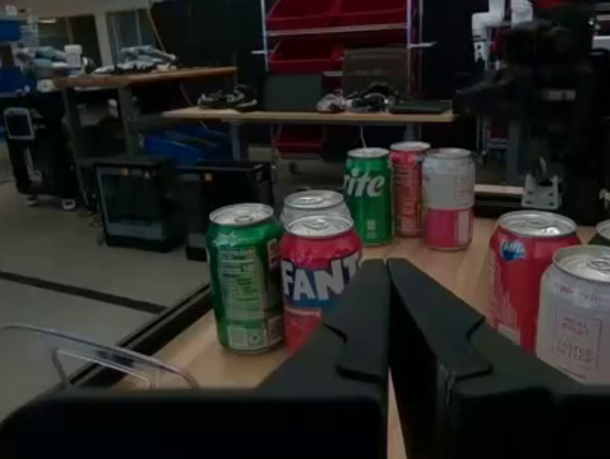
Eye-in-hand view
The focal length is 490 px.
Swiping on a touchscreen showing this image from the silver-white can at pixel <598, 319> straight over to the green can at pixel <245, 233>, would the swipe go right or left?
left
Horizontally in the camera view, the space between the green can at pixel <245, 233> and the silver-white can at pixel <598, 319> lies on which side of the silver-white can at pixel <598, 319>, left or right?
left
